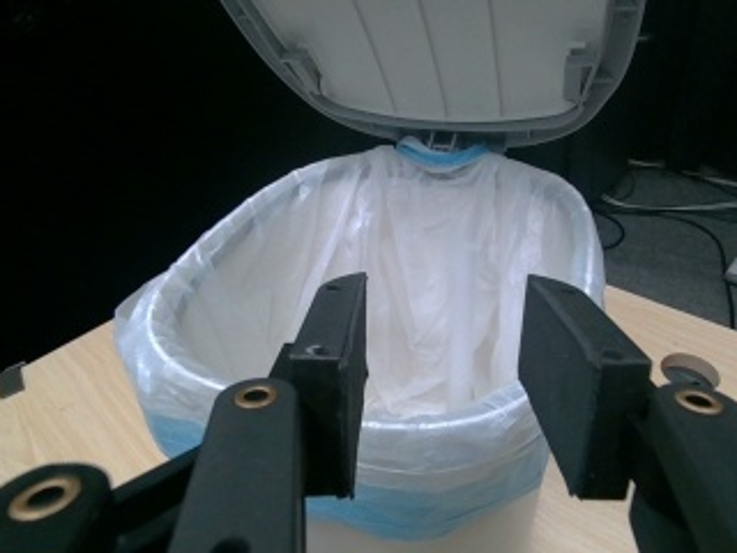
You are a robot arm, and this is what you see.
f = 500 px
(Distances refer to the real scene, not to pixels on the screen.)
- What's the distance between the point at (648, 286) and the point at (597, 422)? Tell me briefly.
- 1717 mm
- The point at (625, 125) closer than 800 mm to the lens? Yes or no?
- no
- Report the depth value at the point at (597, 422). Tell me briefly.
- 68 mm from the camera.
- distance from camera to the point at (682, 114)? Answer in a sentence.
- That's 1960 mm.
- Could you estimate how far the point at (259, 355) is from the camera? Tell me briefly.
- Around 291 mm.
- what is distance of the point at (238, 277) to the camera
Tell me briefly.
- About 273 mm from the camera.
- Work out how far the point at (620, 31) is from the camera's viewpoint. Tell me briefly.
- Looks like 204 mm.
